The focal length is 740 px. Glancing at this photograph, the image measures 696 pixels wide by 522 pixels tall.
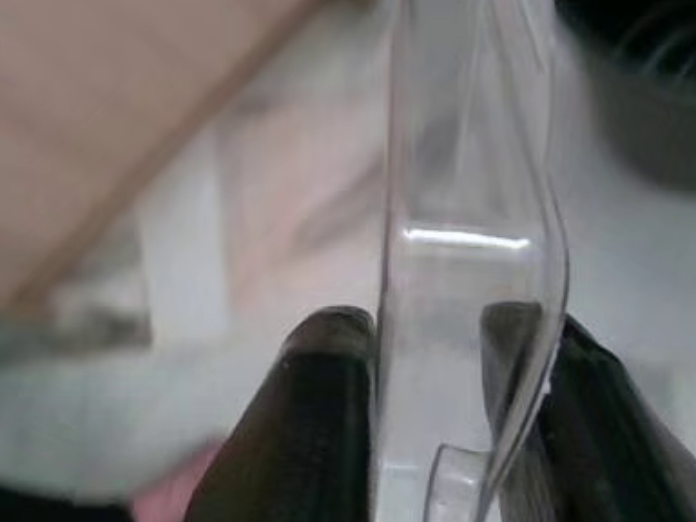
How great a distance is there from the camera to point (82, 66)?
0.667 meters

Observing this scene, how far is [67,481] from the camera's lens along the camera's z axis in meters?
0.863

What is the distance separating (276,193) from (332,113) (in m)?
0.112

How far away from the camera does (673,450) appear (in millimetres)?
65

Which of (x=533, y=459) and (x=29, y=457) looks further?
(x=29, y=457)

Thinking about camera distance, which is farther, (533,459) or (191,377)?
(191,377)

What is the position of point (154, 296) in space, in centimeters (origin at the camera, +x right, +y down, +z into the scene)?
(-22.7, 4.2, 87.4)

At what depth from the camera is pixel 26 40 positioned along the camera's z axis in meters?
0.608

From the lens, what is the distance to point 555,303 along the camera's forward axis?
3.14 inches

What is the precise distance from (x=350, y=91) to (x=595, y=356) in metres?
0.795

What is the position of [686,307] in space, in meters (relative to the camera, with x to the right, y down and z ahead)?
(0.313, 0.043, 0.667)

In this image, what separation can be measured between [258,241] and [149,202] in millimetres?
161

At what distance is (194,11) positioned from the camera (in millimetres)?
700

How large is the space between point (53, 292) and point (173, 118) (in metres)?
0.291

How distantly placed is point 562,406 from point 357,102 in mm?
792

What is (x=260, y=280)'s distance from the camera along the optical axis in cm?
83.1

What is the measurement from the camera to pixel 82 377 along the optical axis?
2.906ft

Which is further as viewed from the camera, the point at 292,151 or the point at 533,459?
the point at 292,151

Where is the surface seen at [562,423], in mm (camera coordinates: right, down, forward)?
(20, 15, 68)

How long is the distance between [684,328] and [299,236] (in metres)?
0.407

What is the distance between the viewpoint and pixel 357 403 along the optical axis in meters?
0.070
